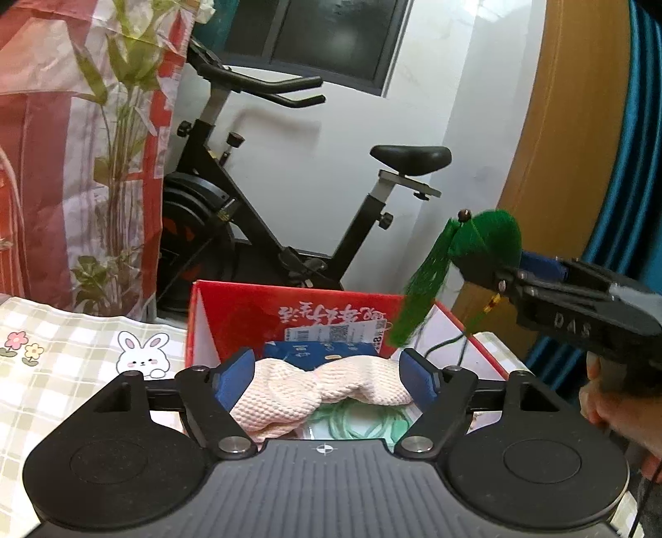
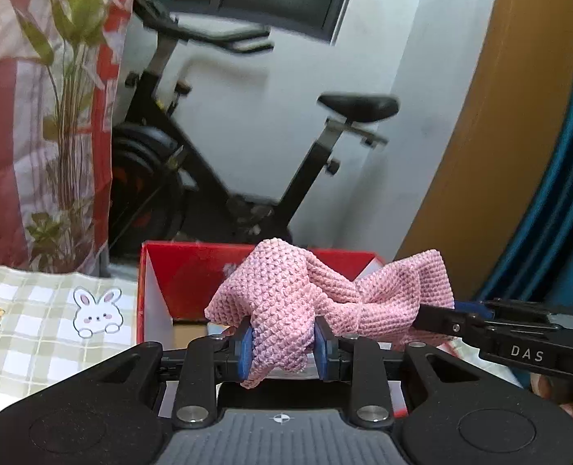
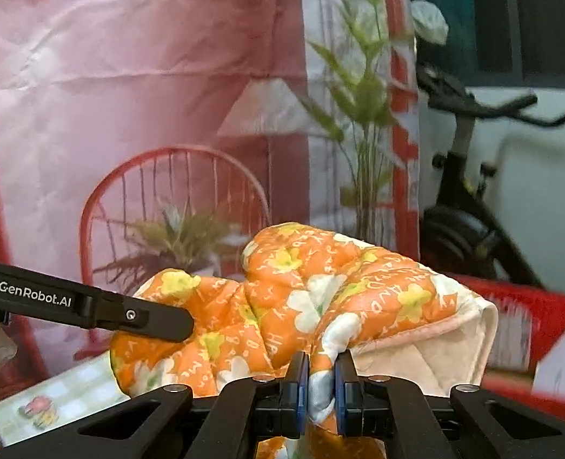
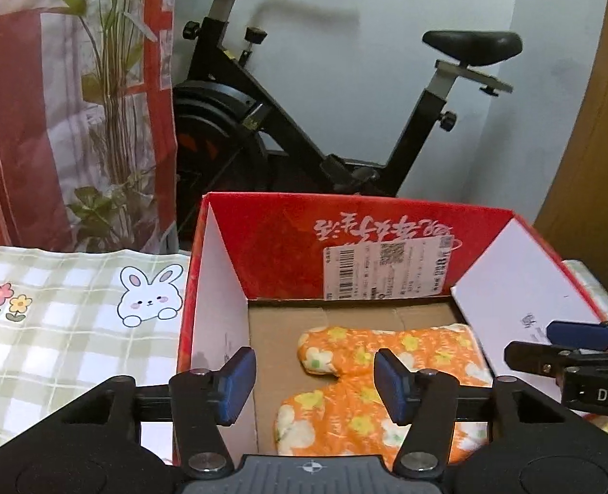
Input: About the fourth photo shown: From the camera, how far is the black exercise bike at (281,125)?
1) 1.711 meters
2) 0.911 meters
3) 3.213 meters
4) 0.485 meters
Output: 2)
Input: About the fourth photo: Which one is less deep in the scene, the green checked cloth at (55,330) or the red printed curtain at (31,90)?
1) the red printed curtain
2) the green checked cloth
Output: 2)
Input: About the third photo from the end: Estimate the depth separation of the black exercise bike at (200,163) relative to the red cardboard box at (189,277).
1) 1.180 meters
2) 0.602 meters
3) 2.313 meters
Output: 2)
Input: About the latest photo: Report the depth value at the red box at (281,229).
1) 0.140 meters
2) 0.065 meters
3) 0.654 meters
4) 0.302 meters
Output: 4)
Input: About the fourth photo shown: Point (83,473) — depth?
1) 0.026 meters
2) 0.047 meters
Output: 2)
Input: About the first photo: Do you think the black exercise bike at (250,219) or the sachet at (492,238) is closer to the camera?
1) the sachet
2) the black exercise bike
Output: 1)
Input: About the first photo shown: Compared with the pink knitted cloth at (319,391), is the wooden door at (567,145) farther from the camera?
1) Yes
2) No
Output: 1)
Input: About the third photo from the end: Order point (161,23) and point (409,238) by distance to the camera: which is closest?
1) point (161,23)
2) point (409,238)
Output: 1)
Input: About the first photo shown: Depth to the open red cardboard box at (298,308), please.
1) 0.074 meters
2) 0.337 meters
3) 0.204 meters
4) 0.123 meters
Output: 2)
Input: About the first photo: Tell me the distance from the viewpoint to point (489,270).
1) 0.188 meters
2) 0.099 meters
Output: 1)
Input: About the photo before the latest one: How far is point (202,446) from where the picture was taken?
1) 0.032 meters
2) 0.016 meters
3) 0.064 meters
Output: 3)
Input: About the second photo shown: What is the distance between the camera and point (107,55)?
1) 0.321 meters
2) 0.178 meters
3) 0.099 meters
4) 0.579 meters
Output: 4)
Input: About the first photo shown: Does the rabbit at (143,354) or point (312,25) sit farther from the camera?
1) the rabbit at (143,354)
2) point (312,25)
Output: 2)
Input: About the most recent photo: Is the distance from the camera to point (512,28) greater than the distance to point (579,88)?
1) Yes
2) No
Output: 1)
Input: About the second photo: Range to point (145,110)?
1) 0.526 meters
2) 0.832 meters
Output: 2)
